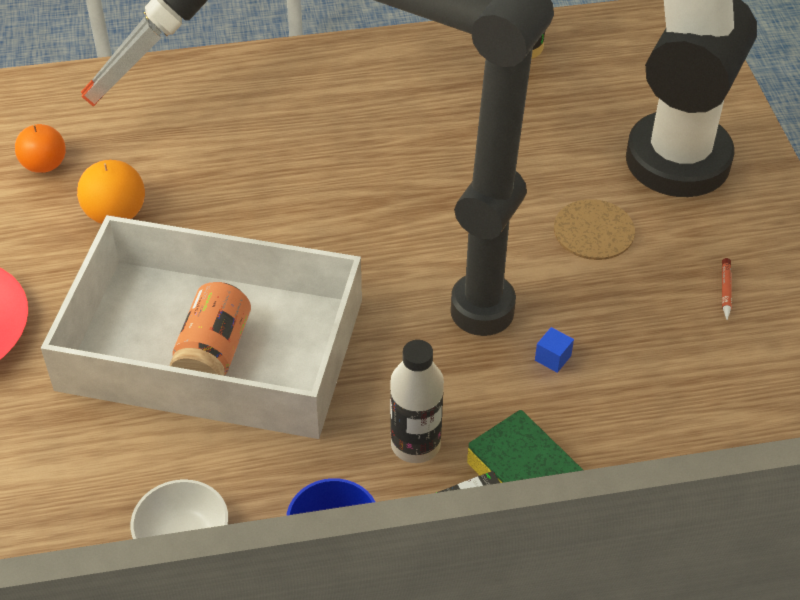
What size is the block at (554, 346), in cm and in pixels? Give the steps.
Physical size ≈ 4.0 cm
Edge pixels: (545, 365), (562, 333)
Apparent size = √((562 - 545)² + (365 - 333)²) = 36 px
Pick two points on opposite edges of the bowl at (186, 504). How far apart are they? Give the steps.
Physical size ≈ 8.9 cm
Edge pixels: (133, 512), (222, 499)
Apparent size = √((222 - 133)² + (512 - 499)²) = 90 px
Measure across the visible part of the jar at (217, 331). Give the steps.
Physical size ≈ 6.2 cm
Edge pixels: (186, 320), (239, 340)
Apparent size = √((239 - 186)² + (340 - 320)²) = 57 px
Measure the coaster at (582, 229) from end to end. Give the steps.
Physical size ≈ 9.7 cm
Edge pixels: (554, 229), (634, 229)
Apparent size = 634 - 554 = 80 px
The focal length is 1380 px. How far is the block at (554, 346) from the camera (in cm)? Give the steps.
Depth = focal length · physical size / apparent size = 1380 · 4.0 / 36 = 153.3 cm
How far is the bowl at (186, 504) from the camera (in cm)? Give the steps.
Depth = focal length · physical size / apparent size = 1380 · 8.9 / 90 = 136.5 cm
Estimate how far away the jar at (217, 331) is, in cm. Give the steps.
Depth = focal length · physical size / apparent size = 1380 · 6.2 / 57 = 150.1 cm
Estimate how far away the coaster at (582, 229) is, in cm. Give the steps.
Depth = focal length · physical size / apparent size = 1380 · 9.7 / 80 = 167.3 cm
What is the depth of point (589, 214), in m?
1.68
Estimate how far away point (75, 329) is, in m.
1.52
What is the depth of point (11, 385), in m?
1.51
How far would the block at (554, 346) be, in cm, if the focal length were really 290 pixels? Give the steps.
Depth = focal length · physical size / apparent size = 290 · 4.0 / 36 = 32.2 cm
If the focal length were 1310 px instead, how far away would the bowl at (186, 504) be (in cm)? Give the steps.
Depth = focal length · physical size / apparent size = 1310 · 8.9 / 90 = 129.5 cm
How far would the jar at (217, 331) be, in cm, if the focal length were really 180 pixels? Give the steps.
Depth = focal length · physical size / apparent size = 180 · 6.2 / 57 = 19.6 cm
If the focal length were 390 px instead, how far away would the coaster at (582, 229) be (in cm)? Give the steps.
Depth = focal length · physical size / apparent size = 390 · 9.7 / 80 = 47.3 cm
